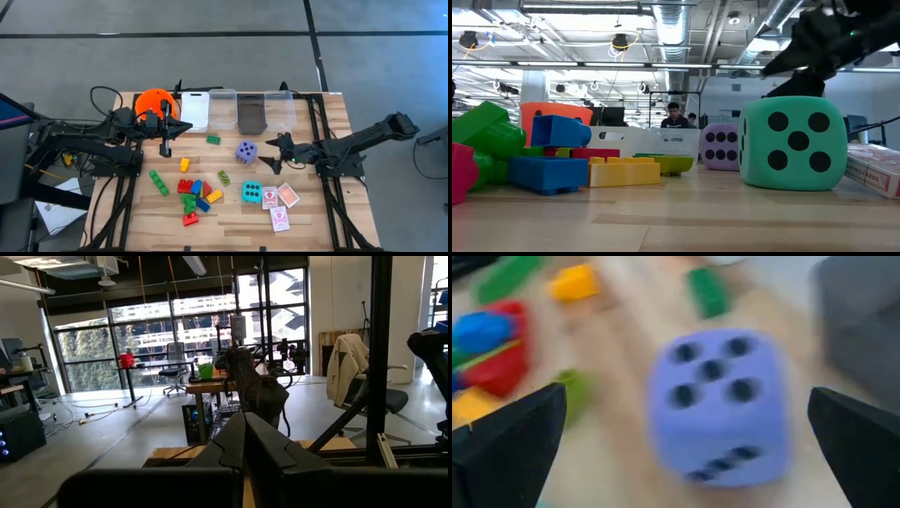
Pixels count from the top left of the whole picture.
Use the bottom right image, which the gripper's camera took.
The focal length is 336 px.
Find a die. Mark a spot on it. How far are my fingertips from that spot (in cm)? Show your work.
Where the fingertips would meet: at (690, 398), depth: about 10.9 cm
Die: at (717, 405), depth: about 18.5 cm
Forward = object depth - fingertip depth = 18.5 - 10.9 = 7.6 cm
Right of the fingertips: about 2.2 cm
Down from the fingertips: about 1.7 cm
Straight-line distance = sqrt(forward^2 + right^2 + down^2) = sqrt(7.6^2 + 2.2^2 + 1.7^2) = 8.1 cm
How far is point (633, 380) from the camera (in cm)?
31.5
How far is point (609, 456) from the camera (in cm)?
26.6
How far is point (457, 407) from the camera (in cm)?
31.8
